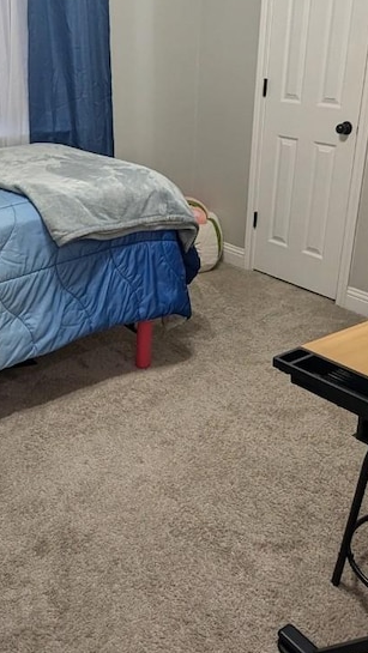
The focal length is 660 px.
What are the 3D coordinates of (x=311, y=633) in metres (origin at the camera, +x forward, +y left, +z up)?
(1.69, -0.30, -0.74)

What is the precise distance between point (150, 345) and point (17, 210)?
0.88 metres

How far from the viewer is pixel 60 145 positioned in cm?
331

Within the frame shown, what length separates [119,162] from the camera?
2859 mm

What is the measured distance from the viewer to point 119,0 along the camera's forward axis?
11.8ft

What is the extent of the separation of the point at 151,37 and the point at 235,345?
1963mm

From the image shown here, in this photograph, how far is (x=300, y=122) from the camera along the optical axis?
11.7 ft

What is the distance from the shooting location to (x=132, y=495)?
212 cm

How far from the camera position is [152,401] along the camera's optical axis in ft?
8.66

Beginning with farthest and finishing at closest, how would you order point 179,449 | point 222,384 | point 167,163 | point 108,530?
point 167,163, point 222,384, point 179,449, point 108,530

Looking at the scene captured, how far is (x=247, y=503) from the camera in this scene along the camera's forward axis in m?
2.12

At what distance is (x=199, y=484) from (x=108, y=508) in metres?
0.31

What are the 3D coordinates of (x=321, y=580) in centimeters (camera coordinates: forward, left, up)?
(185, -36, -67)

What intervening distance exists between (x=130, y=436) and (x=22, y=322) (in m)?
0.56

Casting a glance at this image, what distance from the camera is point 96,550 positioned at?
1903 millimetres

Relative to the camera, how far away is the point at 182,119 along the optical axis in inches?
162

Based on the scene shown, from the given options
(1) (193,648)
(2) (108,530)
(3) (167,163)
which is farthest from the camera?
(3) (167,163)

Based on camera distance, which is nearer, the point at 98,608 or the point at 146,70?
the point at 98,608

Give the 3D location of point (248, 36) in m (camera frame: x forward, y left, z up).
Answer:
(3.72, -0.36, 1.65)

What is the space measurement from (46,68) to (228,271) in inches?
62.2

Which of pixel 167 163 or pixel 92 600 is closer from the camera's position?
pixel 92 600

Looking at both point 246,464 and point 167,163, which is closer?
point 246,464

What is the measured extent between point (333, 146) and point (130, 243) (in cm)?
142
